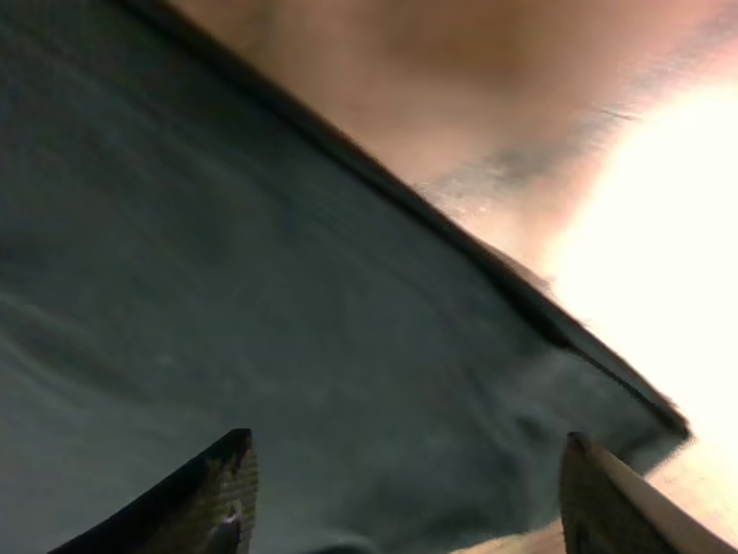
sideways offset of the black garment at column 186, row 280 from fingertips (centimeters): left: 5.7
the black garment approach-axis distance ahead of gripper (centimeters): 4.8
